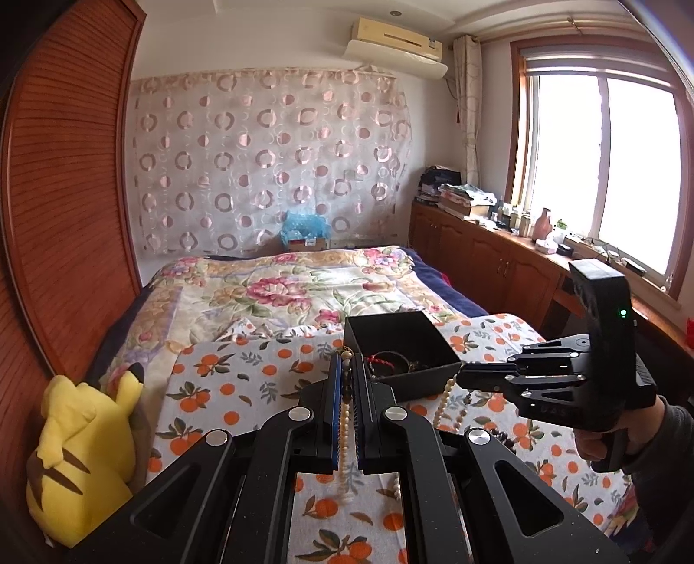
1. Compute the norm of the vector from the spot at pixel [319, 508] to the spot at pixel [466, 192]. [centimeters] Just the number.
192.4
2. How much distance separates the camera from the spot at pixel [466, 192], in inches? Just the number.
64.7
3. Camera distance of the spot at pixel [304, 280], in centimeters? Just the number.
126.5
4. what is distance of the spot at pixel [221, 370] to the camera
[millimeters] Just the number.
346
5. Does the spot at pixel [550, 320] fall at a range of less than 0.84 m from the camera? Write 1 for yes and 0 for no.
0
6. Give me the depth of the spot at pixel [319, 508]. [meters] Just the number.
0.197
